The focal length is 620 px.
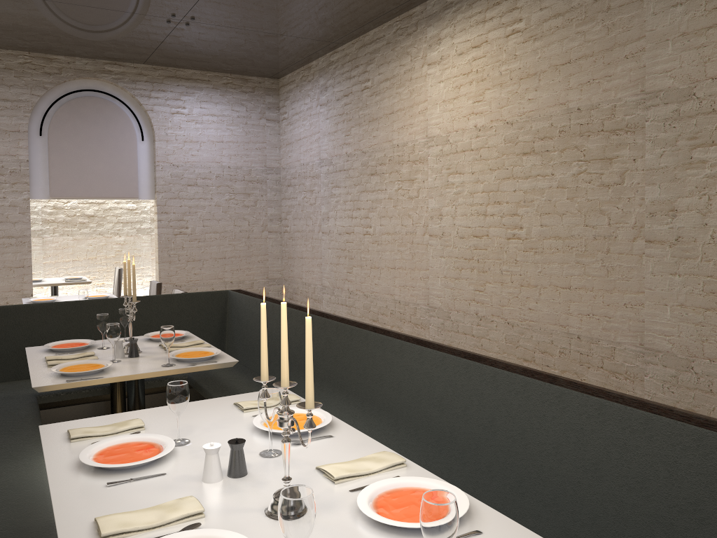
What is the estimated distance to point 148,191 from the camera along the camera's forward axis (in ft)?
29.8

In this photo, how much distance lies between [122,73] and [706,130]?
7523 mm

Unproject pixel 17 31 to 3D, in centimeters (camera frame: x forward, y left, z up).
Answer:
(730, 401, 248)

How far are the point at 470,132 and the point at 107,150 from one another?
17.8ft

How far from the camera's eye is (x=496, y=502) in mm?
2424

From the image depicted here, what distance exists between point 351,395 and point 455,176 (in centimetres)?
324

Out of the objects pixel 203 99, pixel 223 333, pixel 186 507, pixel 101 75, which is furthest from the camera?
pixel 203 99

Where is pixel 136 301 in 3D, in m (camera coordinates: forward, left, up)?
(3.86, 1.38, -0.36)

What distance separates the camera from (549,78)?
16.6 feet

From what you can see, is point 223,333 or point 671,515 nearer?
point 671,515

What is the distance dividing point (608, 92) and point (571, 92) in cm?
35

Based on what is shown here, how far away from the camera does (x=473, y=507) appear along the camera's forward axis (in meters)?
1.79

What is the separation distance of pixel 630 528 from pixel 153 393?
12.2ft

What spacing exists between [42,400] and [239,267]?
5513 millimetres

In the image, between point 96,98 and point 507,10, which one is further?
point 96,98

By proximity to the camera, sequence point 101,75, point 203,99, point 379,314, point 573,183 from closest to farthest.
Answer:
point 573,183 < point 379,314 < point 101,75 < point 203,99

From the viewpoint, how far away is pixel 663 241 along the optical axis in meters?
4.22

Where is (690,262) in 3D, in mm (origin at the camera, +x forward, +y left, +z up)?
(4055, -2172, -126)

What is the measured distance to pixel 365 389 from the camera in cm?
332

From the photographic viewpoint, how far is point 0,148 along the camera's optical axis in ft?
26.4

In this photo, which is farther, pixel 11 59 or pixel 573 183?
pixel 11 59

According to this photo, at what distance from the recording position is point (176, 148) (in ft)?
30.0

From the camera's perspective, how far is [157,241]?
29.8ft
